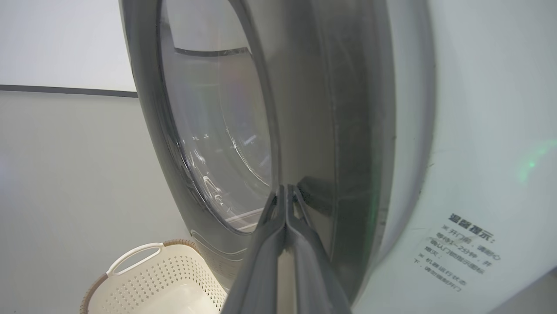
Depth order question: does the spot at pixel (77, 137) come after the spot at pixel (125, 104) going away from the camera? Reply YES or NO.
NO
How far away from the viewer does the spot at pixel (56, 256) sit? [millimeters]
522 mm
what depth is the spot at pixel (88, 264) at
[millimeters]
515 mm
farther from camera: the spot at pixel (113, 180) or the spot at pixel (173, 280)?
the spot at pixel (113, 180)
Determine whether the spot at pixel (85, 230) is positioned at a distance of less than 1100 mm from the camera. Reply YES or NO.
YES
